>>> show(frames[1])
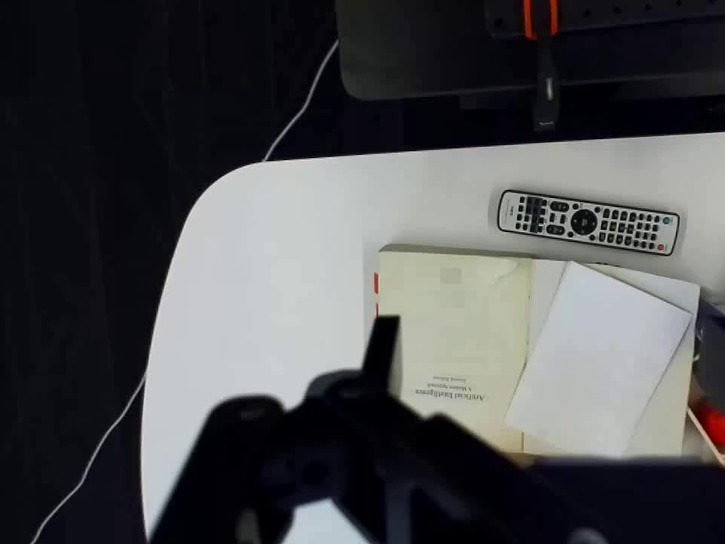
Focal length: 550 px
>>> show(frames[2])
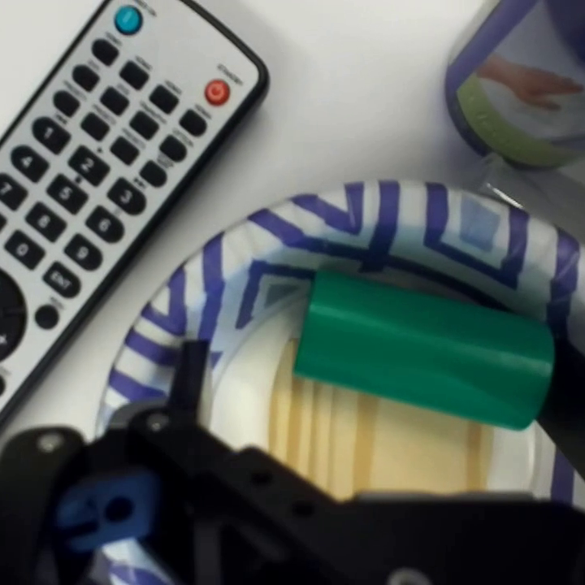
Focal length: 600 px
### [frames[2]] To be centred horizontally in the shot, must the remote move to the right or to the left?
right

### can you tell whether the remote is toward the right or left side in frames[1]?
right

